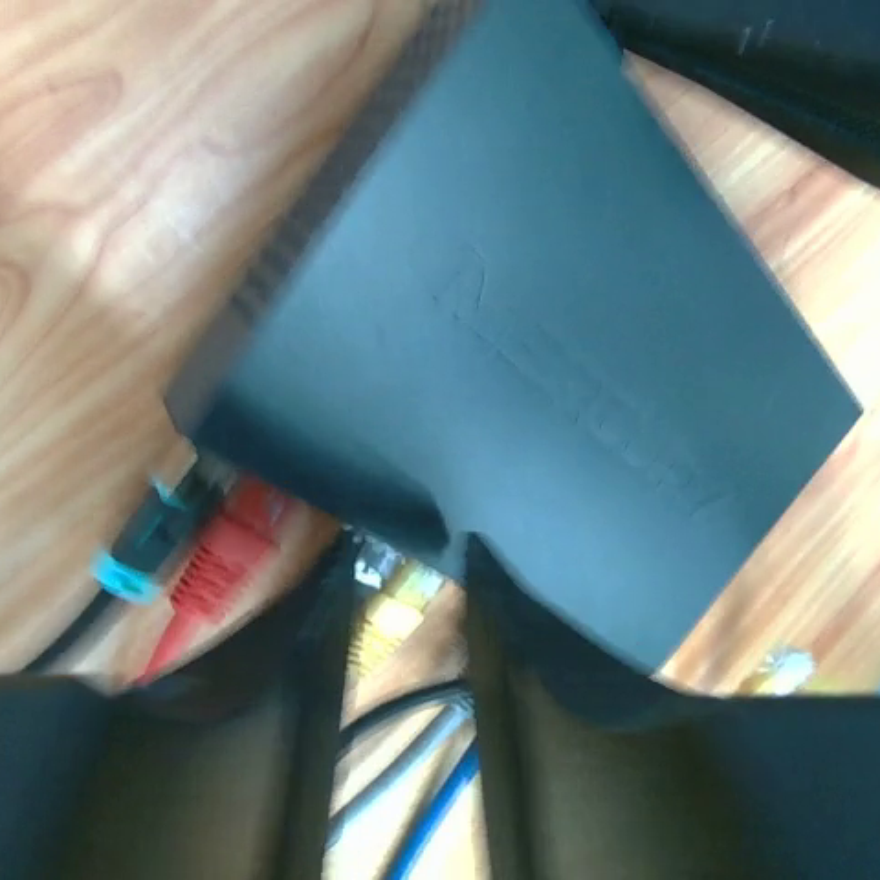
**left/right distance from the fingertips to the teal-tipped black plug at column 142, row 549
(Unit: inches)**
Left: 2.1 inches.

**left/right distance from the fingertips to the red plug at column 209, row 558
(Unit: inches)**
Left: 1.7 inches.

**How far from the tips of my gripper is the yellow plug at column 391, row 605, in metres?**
0.026 metres.

